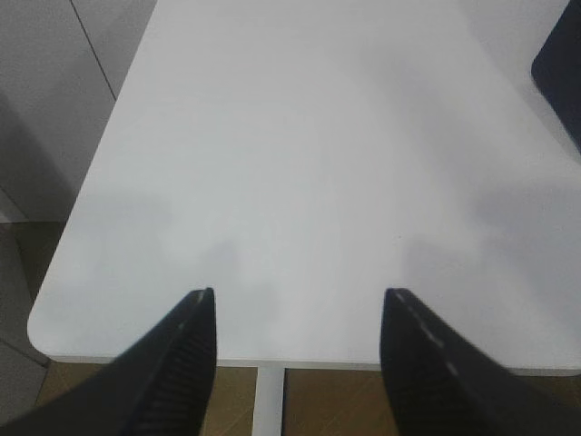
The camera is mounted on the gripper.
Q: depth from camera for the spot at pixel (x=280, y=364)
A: 25.2 cm
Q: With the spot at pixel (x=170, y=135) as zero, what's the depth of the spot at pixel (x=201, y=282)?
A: -8.4 cm
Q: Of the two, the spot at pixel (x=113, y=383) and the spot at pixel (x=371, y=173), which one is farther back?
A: the spot at pixel (x=371, y=173)
